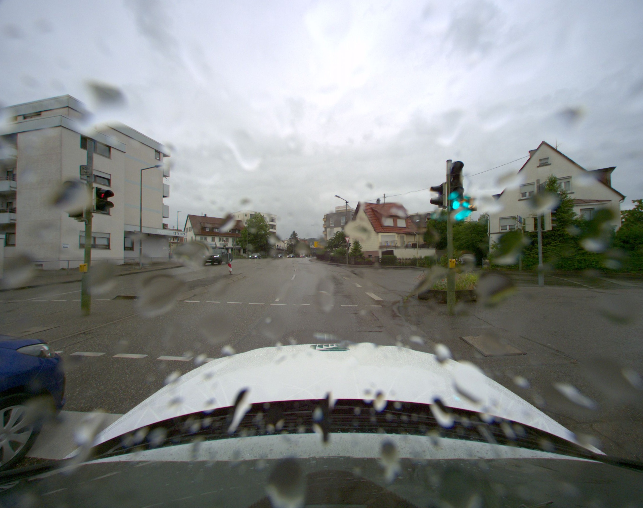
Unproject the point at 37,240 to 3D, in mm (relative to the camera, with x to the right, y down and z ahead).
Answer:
(-24561, -982, 20464)

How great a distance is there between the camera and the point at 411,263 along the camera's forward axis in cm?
2657

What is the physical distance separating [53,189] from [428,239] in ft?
147

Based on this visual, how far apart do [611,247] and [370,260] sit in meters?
20.6

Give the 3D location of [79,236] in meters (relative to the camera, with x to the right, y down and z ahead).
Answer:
(-21.74, -1.40, 21.24)

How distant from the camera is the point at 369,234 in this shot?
3437 cm

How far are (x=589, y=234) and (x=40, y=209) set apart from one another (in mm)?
45032

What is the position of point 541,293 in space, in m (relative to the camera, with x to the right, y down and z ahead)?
(6.92, 1.28, 7.71)

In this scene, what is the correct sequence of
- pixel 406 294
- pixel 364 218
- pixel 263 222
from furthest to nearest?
pixel 263 222 → pixel 364 218 → pixel 406 294

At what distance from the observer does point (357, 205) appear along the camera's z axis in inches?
1421

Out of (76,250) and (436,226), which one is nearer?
(76,250)

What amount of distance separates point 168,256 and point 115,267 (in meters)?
10.4

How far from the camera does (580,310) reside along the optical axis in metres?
5.28

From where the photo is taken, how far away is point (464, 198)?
5261 mm

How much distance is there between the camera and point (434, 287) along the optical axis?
7.03m

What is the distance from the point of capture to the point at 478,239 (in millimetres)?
27455

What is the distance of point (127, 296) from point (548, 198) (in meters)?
29.2

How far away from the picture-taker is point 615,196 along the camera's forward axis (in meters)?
18.2

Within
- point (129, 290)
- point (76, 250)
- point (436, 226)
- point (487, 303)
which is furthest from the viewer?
point (436, 226)

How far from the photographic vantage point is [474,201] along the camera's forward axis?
17.2ft

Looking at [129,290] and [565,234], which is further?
[565,234]

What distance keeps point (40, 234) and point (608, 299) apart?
34714mm
